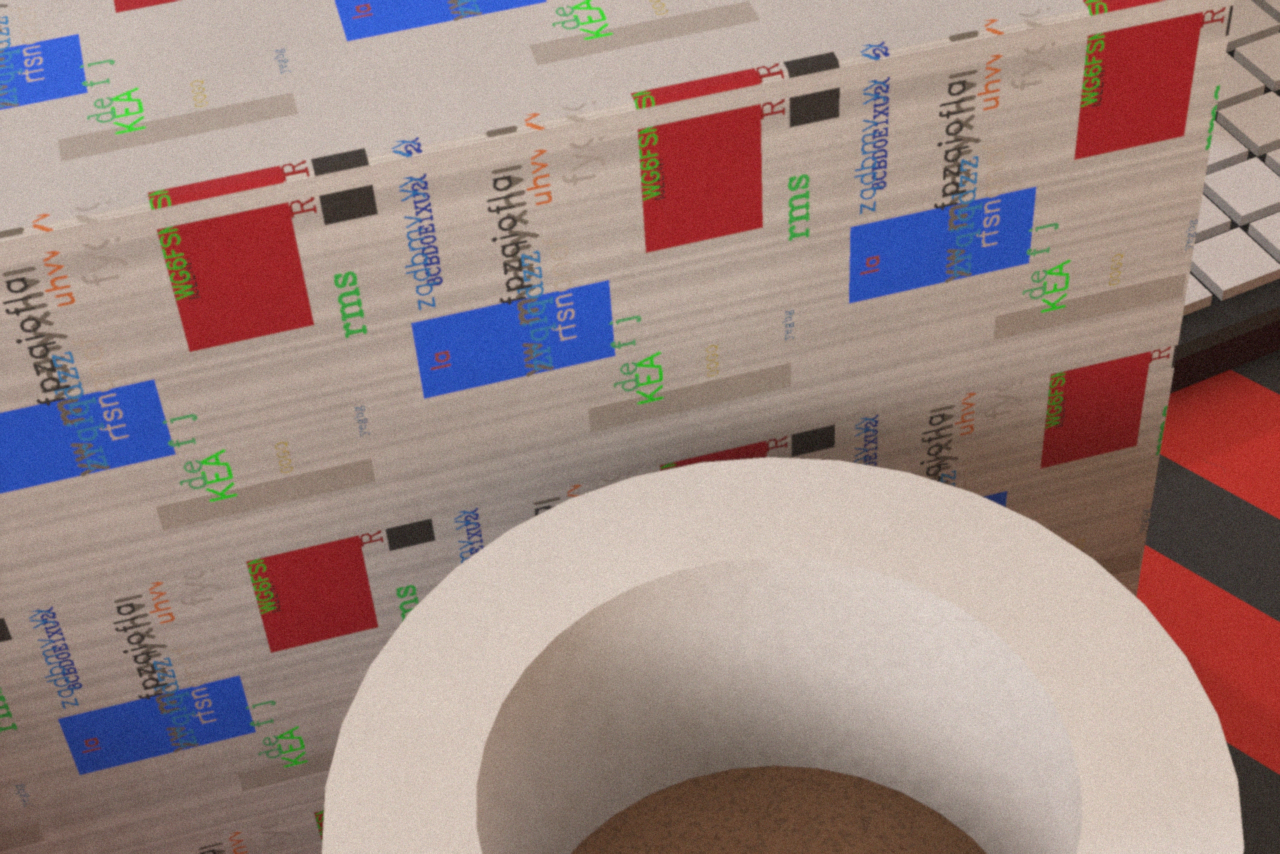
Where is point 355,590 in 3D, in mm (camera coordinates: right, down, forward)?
(-44, 25, 338)

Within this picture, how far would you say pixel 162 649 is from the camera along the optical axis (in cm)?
33.5

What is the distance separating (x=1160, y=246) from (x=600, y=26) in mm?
95

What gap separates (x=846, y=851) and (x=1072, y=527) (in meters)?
0.081

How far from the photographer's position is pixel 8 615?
0.322m

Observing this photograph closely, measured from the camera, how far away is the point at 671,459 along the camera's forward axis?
1.105ft

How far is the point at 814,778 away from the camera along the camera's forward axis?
0.334m

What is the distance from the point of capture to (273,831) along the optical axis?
373 millimetres

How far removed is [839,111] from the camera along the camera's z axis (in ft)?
0.980

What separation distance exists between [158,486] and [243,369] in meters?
0.024

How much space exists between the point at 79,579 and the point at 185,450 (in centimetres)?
2.9

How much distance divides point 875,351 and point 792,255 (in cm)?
2.6

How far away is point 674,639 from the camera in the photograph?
12.24 inches

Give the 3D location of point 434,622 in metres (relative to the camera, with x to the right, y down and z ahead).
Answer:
(-0.028, 0.027, 0.297)

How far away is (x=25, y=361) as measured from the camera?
29.1cm

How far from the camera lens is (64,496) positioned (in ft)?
1.013

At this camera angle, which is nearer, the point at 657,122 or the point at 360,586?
the point at 657,122

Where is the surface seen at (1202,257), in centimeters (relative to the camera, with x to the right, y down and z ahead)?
(12.6, -3.8, 49.1)

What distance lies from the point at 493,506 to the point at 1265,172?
25.6cm

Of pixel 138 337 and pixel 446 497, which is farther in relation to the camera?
pixel 446 497
